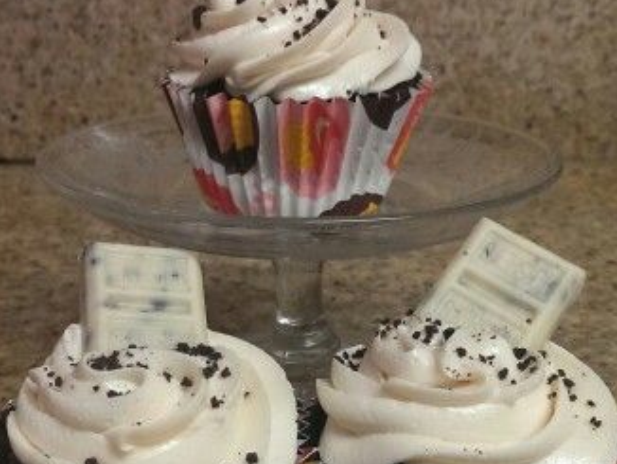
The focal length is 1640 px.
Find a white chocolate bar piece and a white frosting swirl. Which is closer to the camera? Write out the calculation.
White chocolate bar piece: at (504, 286), depth ≈ 39.4 cm
White frosting swirl: at (468, 413), depth ≈ 35.6 cm
Depths: 35.6 < 39.4
Answer: white frosting swirl
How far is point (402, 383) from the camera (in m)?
0.361
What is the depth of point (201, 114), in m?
0.448
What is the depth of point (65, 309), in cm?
53.2
